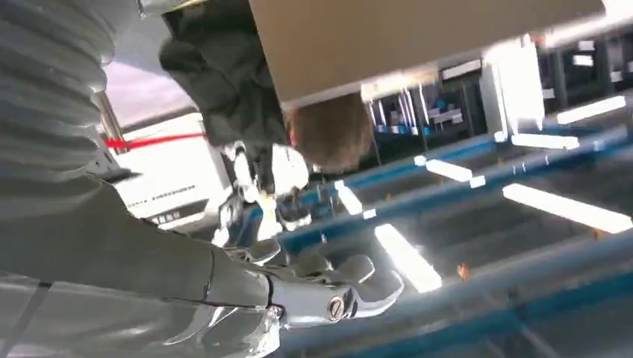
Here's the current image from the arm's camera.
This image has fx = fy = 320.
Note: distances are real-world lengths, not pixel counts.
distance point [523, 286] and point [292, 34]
about 2.8 m
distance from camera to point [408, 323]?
about 2.4 m
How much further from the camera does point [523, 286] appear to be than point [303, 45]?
about 2.1 m
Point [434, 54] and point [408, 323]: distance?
about 2.5 m
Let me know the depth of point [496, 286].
about 2.4 m
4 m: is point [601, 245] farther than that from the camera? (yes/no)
no
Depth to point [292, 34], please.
about 0.3 m
